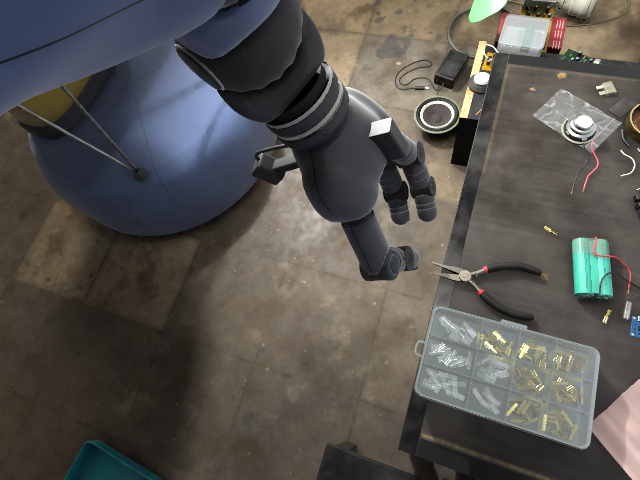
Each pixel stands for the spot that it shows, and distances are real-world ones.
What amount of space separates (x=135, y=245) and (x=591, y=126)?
2.969ft

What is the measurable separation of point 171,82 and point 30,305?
598mm

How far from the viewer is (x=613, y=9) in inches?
40.30

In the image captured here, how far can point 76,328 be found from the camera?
0.95 meters

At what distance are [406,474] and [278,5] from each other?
55.8 cm

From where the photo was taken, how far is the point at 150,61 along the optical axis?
0.94 m

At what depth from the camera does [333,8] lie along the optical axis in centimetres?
118.1

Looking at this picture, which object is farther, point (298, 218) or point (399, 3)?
point (399, 3)

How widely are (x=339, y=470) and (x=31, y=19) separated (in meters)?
0.60

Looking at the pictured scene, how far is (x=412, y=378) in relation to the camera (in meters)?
0.79

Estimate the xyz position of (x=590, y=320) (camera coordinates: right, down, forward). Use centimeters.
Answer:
(29.6, 8.8, 47.5)

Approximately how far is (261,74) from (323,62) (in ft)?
0.23

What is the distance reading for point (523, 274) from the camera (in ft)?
1.66

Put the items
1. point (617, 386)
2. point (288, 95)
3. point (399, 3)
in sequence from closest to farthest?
point (288, 95), point (617, 386), point (399, 3)

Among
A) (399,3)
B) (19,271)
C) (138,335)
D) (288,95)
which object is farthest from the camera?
(399,3)

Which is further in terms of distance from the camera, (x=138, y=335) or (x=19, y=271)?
(x=19, y=271)

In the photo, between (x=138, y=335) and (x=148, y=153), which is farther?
(x=138, y=335)

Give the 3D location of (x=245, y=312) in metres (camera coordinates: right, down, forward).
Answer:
(-0.153, 0.149, 0.896)

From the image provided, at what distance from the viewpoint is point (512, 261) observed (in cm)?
51.4

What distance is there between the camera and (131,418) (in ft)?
2.80

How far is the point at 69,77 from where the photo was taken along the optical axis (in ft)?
0.48

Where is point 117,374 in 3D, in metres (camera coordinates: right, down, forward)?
(-0.415, 0.276, 0.892)

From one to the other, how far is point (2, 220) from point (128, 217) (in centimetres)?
45.9
